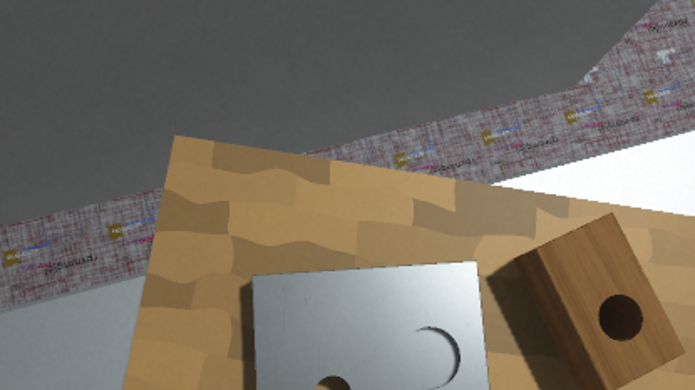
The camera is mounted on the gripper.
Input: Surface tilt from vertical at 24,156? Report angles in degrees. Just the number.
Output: 0
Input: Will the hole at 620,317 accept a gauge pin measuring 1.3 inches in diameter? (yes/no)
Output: no
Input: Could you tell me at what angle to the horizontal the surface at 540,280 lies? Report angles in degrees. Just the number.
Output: 90
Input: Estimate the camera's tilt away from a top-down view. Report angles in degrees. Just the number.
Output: 14
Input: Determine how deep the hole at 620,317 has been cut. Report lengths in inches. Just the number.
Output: 1.0
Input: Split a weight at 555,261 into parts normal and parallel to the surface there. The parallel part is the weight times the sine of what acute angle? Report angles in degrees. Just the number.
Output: 1
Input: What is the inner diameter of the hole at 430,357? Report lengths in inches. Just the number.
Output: 1.0
